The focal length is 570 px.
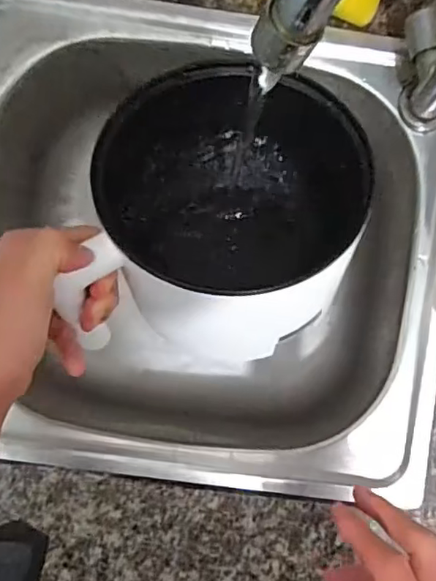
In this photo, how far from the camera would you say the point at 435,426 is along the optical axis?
0.440 meters

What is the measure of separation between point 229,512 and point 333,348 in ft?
0.642

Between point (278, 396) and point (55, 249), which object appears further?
point (278, 396)

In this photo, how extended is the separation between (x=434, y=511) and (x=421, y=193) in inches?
9.95

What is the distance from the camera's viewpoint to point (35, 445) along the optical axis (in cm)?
44.1

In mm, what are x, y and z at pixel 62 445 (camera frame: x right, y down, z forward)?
(-119, 121, 442)

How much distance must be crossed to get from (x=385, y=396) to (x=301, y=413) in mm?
138

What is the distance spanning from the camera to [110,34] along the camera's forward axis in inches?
18.18

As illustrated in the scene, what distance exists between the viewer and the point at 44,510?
1.450 feet

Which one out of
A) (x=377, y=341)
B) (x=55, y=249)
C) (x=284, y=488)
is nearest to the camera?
(x=55, y=249)

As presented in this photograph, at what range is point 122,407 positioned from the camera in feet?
1.891

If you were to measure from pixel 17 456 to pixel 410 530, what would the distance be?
294 millimetres

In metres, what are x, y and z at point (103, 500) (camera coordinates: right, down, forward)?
(-0.088, 0.164, 0.443)

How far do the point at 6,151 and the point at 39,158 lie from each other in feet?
0.094

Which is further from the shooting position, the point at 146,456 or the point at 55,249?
the point at 146,456

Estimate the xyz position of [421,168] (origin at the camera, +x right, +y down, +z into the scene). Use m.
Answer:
(0.161, -0.096, 0.449)

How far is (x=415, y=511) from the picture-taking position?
0.438 m

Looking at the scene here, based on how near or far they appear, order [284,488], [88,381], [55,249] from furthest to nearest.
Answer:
[88,381], [284,488], [55,249]

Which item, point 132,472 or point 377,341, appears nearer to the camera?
point 132,472

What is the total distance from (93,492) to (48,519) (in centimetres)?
4.0

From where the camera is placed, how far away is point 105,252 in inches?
13.17

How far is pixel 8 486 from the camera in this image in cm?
44.4

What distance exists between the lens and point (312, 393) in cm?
56.6
